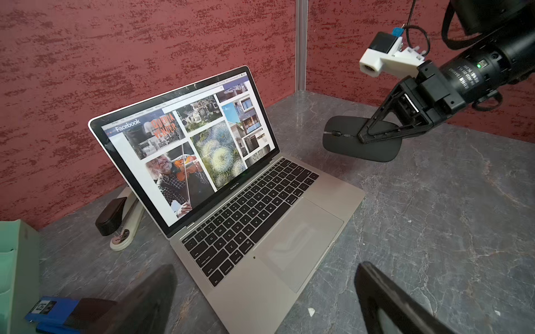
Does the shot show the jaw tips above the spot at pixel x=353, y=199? No.
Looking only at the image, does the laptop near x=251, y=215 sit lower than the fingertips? No.
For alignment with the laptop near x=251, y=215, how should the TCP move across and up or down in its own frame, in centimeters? You'd move 2.6 cm to the left and 14.6 cm down.
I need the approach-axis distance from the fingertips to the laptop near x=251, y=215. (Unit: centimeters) 21.0 cm in the pointing direction.
